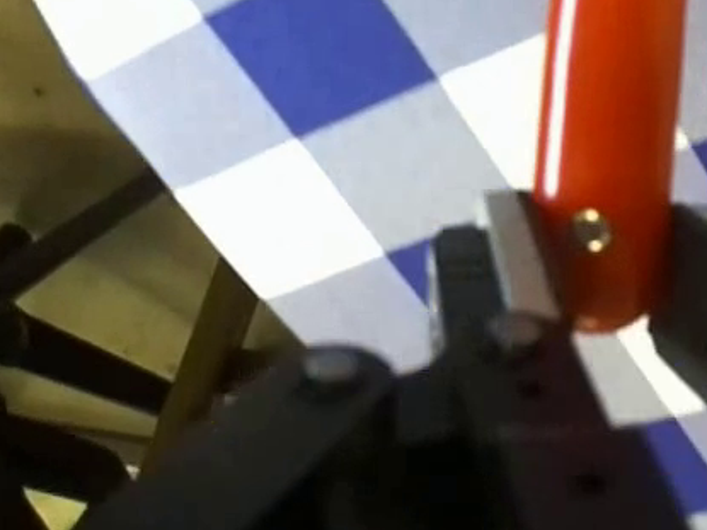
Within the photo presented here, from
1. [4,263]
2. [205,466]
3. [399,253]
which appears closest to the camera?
[205,466]

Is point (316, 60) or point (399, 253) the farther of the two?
point (399, 253)

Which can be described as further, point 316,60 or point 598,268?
point 316,60

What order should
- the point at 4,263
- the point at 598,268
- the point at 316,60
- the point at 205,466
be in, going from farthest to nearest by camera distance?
1. the point at 4,263
2. the point at 316,60
3. the point at 598,268
4. the point at 205,466

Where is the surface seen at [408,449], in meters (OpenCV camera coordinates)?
(0.005, 0.017, 0.122)

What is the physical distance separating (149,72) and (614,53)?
0.192 metres

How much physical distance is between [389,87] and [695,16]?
0.077 meters

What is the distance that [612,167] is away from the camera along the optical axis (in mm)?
157

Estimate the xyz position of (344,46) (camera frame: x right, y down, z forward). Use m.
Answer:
(-0.002, -0.054, 0.304)

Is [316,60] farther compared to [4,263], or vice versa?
[4,263]

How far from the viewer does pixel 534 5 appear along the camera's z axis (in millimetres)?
284

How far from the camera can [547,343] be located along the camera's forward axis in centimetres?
12.8

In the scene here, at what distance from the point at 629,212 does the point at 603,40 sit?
0.022m

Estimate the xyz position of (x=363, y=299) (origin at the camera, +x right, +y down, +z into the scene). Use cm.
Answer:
(0.3, 0.9, 36.1)

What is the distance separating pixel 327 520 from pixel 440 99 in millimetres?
202

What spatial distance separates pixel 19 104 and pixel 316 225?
1157mm

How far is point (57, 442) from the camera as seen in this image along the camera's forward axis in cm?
120.4

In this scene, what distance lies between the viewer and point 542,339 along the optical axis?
0.420 feet

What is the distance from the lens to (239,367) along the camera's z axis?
3.648 ft

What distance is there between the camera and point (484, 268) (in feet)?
0.501

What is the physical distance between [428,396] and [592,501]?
3.3 centimetres

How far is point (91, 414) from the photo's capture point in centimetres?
153.9

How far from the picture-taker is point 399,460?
0.400 ft
